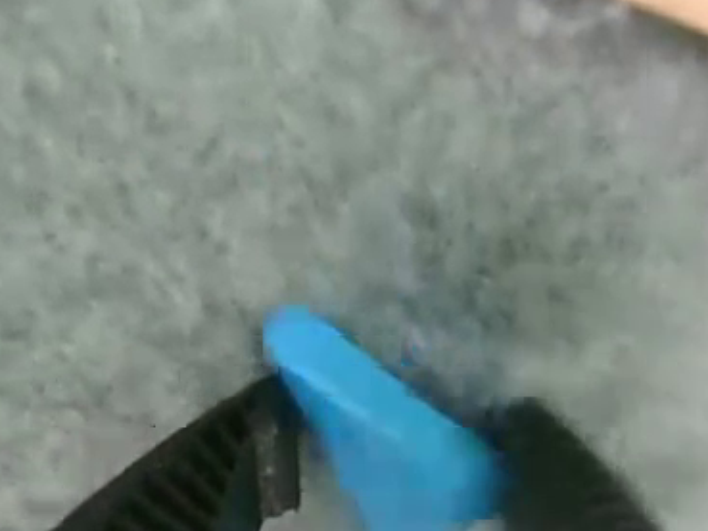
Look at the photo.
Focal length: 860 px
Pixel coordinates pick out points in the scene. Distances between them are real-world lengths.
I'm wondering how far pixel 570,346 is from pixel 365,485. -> 1.3 inches
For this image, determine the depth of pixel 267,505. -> 4.5 inches
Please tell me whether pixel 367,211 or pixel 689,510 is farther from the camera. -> pixel 689,510
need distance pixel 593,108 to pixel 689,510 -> 2.7 inches
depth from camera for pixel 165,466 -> 4.0 inches
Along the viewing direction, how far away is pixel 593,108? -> 3.9 inches
